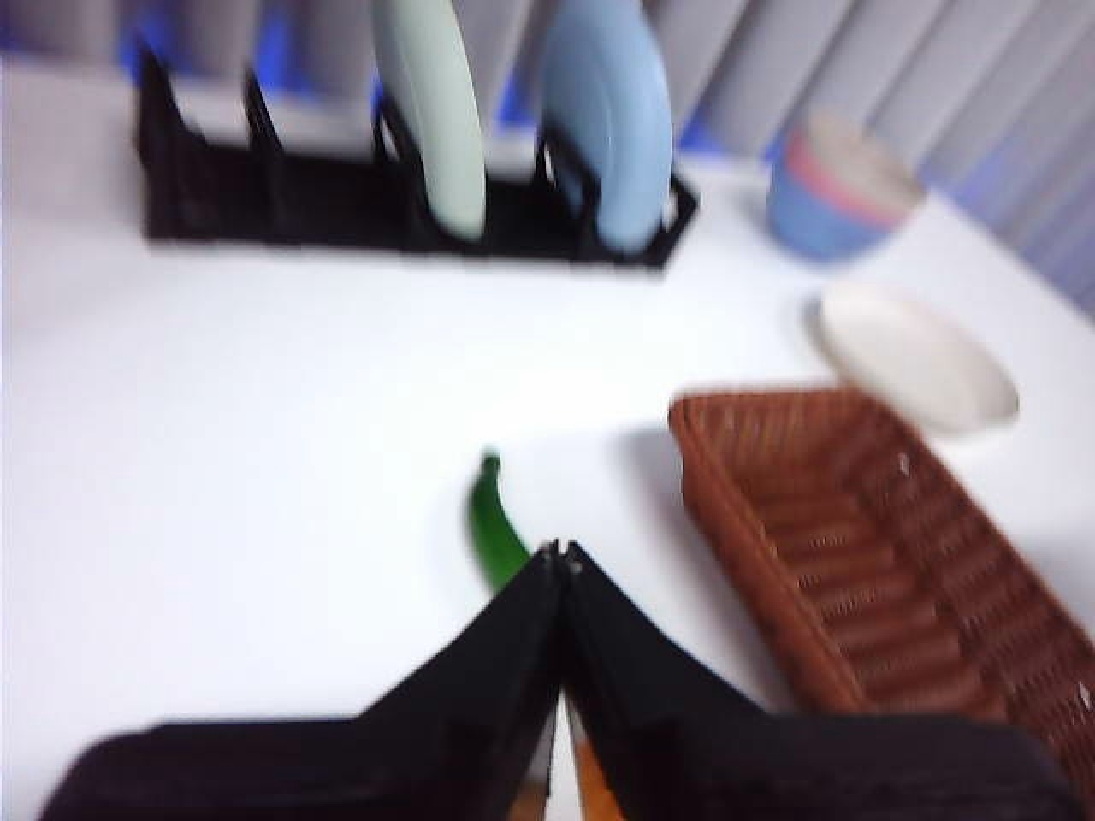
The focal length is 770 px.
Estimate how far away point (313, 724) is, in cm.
5.7
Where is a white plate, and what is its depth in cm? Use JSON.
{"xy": [916, 351], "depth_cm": 75.2}
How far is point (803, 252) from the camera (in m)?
0.809
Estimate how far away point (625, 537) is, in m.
0.453
